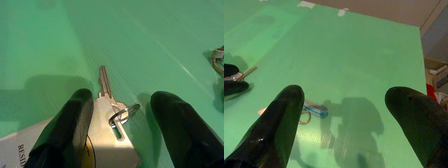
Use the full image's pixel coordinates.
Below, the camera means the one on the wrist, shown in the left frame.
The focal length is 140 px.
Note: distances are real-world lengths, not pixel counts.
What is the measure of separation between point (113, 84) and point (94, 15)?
0.082 meters

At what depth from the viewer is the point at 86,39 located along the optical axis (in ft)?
0.453

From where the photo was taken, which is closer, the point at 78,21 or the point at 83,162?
the point at 83,162

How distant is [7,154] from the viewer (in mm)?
84

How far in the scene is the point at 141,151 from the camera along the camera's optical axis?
0.099 m

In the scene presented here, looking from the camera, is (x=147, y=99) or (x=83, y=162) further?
(x=147, y=99)

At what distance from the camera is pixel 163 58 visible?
142 millimetres

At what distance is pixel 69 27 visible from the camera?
0.141m

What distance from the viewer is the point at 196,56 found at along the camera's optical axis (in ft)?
0.485

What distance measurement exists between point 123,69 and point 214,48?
0.109m

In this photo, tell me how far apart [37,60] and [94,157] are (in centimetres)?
9.2

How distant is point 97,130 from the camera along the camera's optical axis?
0.097m

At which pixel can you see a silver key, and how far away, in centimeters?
(106, 92), 11.6 centimeters

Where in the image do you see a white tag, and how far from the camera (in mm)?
(20, 154), 84 mm

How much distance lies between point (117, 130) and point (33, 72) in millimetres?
83

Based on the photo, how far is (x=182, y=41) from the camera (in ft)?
0.510

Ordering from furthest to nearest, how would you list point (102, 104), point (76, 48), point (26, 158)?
point (76, 48) > point (102, 104) > point (26, 158)

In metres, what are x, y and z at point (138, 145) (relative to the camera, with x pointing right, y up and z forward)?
(0.018, -0.044, 0.101)

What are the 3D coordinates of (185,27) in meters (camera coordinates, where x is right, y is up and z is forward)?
(0.084, 0.067, 0.166)
